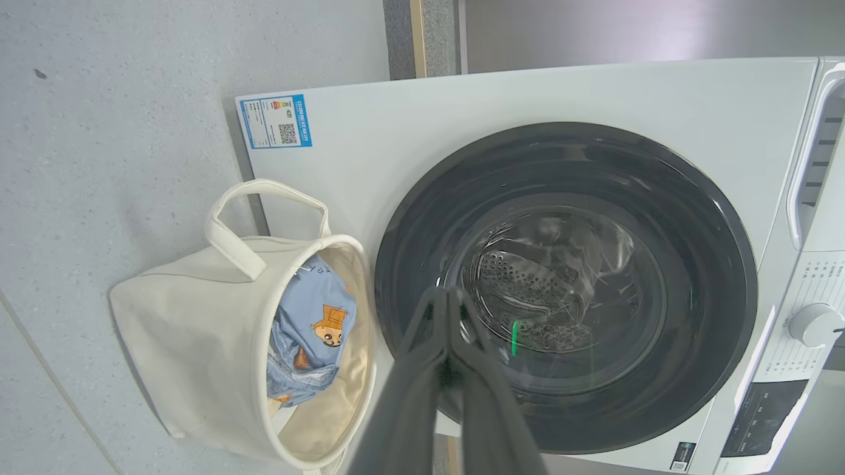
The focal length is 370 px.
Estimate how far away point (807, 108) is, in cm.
35.3
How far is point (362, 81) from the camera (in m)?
0.81
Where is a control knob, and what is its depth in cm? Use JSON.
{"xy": [815, 326], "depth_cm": 43.4}
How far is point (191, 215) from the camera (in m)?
0.47
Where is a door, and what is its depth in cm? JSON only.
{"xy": [566, 284], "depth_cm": 53.7}
